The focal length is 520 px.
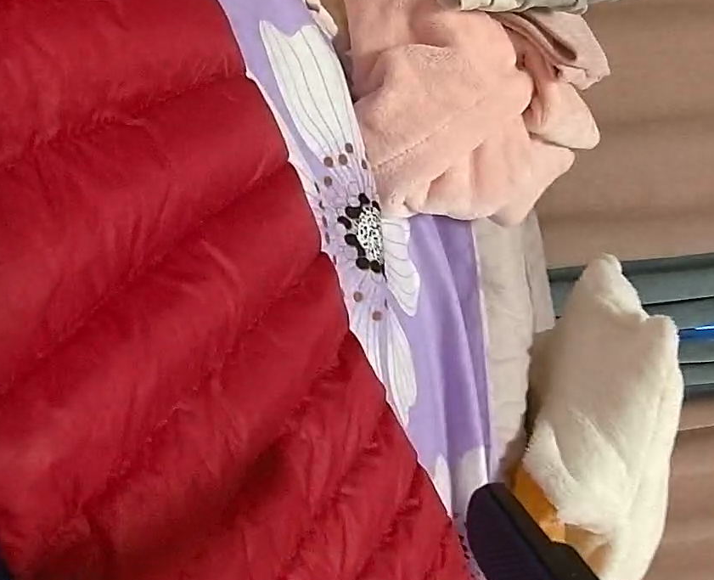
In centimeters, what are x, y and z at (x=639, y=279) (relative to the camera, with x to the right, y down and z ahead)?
(66.3, -3.7, 108.4)

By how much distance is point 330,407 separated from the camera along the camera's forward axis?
148mm

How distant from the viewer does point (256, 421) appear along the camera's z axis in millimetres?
120

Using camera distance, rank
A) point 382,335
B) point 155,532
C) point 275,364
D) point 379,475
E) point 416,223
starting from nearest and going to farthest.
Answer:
point 155,532
point 275,364
point 379,475
point 382,335
point 416,223

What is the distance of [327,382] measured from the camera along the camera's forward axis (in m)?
0.151

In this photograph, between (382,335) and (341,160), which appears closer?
(341,160)

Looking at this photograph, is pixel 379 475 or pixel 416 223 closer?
pixel 379 475

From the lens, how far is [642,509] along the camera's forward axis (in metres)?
0.438

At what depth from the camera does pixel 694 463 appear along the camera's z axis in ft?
3.663

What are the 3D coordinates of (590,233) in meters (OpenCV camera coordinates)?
(0.549, -0.139, 1.125)

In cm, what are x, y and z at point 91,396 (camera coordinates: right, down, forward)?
(-4.6, 1.8, 8.1)

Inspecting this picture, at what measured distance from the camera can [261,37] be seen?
20.1cm

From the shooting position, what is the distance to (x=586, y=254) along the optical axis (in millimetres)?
1141

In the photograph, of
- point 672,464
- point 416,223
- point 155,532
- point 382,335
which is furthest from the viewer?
point 672,464

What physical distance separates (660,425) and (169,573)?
1.496 feet

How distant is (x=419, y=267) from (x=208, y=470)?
0.298 m

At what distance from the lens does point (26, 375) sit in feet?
0.237

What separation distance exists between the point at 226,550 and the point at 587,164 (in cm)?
118.8

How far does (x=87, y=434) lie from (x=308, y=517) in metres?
0.075

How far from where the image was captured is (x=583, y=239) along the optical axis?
1.136m

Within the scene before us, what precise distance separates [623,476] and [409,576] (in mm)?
340

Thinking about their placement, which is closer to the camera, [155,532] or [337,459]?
[155,532]
